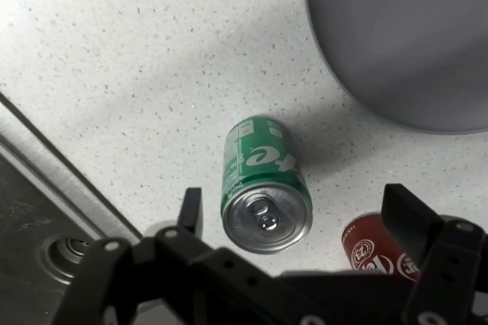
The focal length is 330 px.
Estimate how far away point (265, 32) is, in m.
0.246
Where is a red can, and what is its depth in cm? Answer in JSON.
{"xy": [374, 252], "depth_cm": 28.9}
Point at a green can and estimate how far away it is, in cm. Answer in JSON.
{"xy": [266, 203], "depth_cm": 19.4}
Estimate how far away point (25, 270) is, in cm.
55.0
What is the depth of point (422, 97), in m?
0.263
